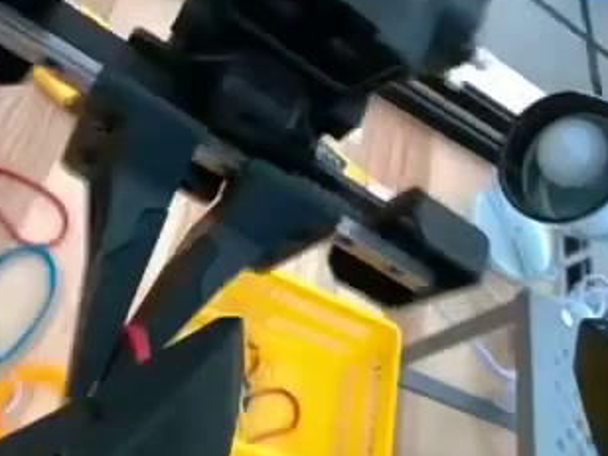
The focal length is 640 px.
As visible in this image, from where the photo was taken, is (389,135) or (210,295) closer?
(210,295)

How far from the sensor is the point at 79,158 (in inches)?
7.60

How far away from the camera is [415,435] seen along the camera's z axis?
472 mm

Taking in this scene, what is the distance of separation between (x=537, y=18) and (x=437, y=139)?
267.7 cm

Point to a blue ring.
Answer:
(10,299)

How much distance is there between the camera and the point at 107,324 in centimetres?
16.1

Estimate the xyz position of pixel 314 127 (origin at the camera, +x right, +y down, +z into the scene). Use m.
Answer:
(0.004, -0.030, 0.190)

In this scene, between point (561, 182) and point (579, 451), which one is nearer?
point (579, 451)

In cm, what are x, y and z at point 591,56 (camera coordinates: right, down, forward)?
(142.2, -85.0, 308.9)

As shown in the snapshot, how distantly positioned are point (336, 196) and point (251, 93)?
4.3 centimetres

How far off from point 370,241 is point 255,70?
0.07 metres

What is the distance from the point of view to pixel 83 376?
0.16 metres

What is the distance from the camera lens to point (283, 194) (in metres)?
0.18

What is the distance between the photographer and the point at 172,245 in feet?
1.44

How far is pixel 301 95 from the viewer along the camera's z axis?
0.608ft

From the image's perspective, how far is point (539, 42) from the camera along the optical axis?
9.409 ft

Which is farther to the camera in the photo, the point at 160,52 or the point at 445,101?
the point at 445,101

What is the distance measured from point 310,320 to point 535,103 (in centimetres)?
26.6
